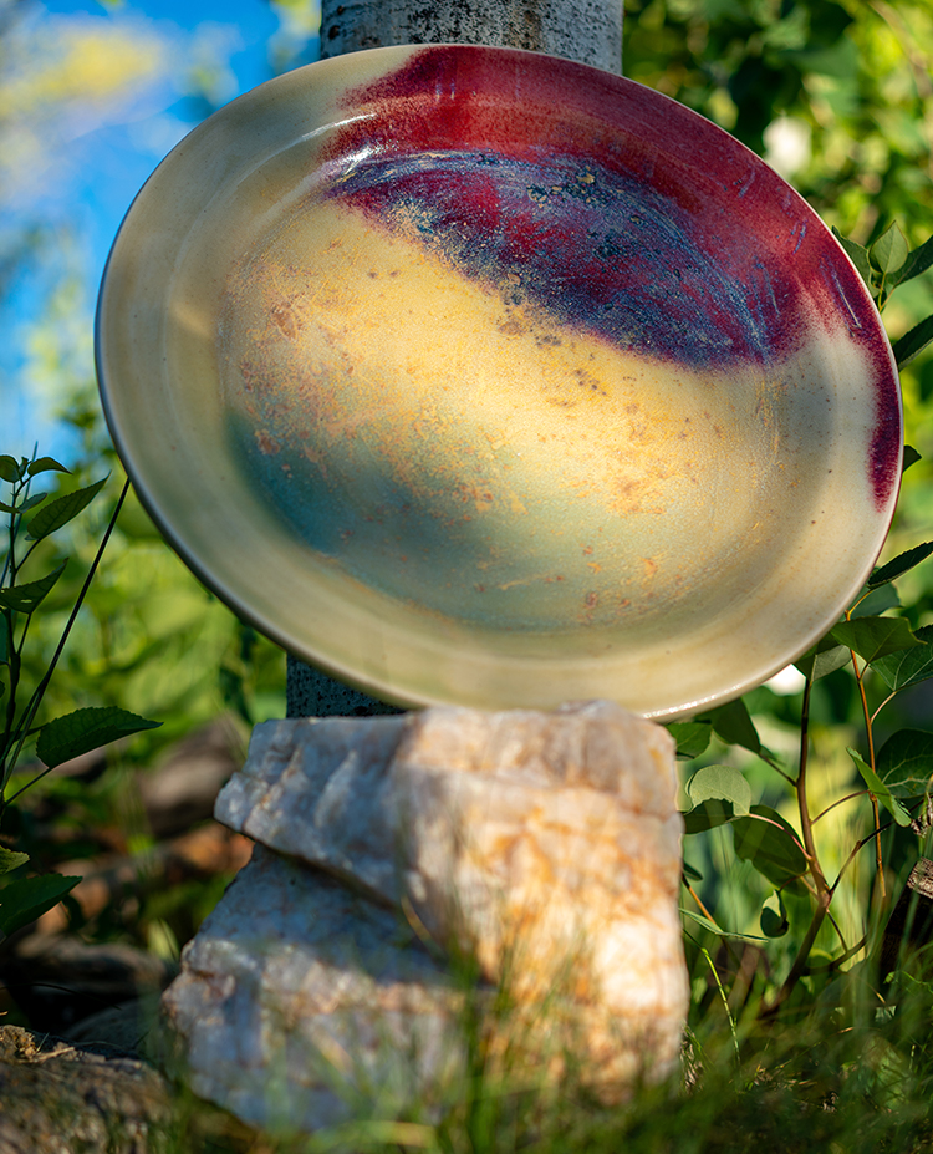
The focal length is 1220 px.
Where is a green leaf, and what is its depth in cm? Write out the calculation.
Position in the image: (86, 732)
Edge pixels: (36, 747), (159, 721)
Span in the image = sqrt((159 - 36)**2 + (747 - 721)**2) = 126 px
Real span ~ 6.0 cm
Distance from the camera = focal length * real span / span in the image = 1220 * 6.0 / 126 = 58.1 cm
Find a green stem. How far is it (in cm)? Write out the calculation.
Position in the image: (812, 864)
Edge pixels: (770, 1016), (812, 682)
Span in the image = sqrt((812 - 770)**2 + (1016 - 682)**2) = 337 px
Real span ~ 17.0 cm
Distance from the camera = focal length * real span / span in the image = 1220 * 17.0 / 337 = 61.5 cm
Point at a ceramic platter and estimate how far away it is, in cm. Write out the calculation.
Position in the image: (501, 382)
Edge pixels: (116, 252), (887, 519)
Span in the image = sqrt((887 - 116)**2 + (519 - 252)**2) = 816 px
Real span ~ 38.4 cm
Distance from the camera = focal length * real span / span in the image = 1220 * 38.4 / 816 = 57.4 cm
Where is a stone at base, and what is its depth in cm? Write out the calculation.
Position in the image: (445, 878)
Edge pixels: (166, 1001), (681, 825)
Span in the image = sqrt((681 - 166)**2 + (1001 - 825)**2) = 544 px
Real span ~ 20.5 cm
Distance from the camera = focal length * real span / span in the image = 1220 * 20.5 / 544 = 46.0 cm
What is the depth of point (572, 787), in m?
0.465
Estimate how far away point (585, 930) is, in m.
0.448
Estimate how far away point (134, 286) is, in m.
0.537
